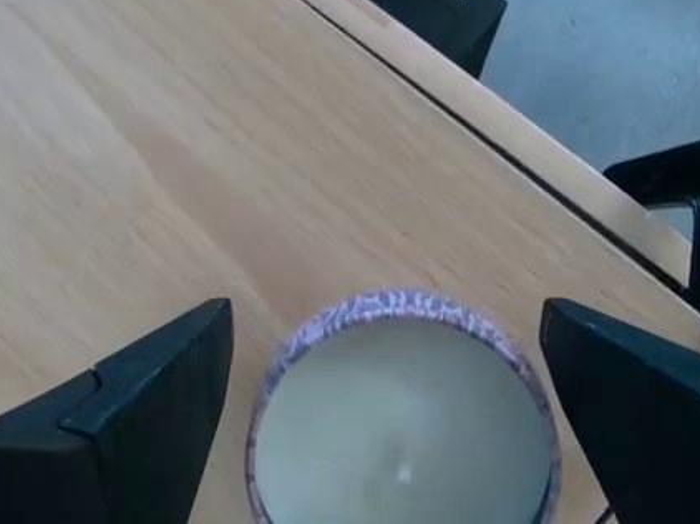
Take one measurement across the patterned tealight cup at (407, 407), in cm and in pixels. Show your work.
True size ≈ 5.3 cm
Opposite edges: (257, 407), (548, 407)
Size in the image = 548 − 257 = 291 px
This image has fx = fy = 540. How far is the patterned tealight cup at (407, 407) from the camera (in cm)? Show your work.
Distance = focal length × true size / size in the image = 540 × 5.3 / 291 = 9.8 cm
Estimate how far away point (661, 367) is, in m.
0.07
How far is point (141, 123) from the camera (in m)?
0.14
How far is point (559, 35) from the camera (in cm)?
113.3
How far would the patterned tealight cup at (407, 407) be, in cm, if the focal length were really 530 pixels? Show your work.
Distance = focal length × true size / size in the image = 530 × 5.3 / 291 = 9.7 cm
